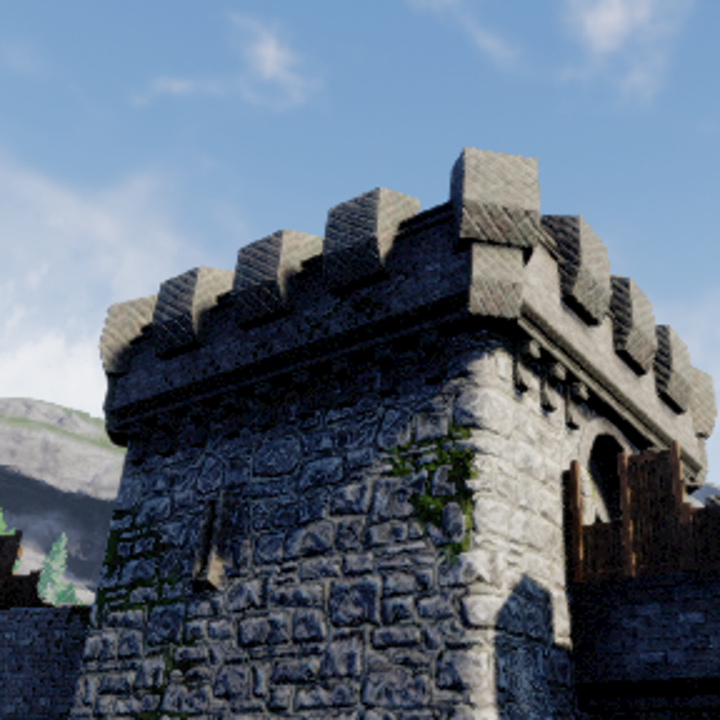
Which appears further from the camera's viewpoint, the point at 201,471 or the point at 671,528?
the point at 201,471

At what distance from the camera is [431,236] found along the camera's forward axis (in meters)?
14.6

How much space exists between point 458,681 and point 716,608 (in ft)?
13.9

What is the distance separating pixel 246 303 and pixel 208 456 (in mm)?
3249

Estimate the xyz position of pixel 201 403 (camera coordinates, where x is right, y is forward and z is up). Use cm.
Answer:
(-320, 1737, -96)

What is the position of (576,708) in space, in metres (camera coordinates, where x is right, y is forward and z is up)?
(3.59, 12.60, -5.74)

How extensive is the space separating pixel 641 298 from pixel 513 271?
5.44 meters

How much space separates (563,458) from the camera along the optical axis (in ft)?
47.6

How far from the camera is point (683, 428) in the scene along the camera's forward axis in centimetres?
1946

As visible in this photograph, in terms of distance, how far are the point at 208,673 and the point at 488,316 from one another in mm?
8010

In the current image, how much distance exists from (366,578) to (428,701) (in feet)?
7.58

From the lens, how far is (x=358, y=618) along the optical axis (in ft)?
41.9

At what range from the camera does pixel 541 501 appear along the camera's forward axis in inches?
527

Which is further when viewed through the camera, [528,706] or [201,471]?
[201,471]

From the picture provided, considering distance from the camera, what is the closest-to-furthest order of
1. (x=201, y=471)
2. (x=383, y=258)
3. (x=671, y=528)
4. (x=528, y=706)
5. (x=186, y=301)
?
(x=528, y=706)
(x=671, y=528)
(x=383, y=258)
(x=201, y=471)
(x=186, y=301)

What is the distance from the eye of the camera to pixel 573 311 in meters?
15.3

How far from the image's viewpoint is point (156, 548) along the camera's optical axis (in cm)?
1689

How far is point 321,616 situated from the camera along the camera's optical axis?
13.3 metres

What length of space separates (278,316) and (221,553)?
4746 millimetres

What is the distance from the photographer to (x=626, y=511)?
43.1 feet

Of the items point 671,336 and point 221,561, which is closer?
point 221,561

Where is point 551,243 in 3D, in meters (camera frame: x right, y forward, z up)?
(3.82, 15.37, 2.25)

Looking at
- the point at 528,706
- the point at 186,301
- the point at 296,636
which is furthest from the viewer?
the point at 186,301
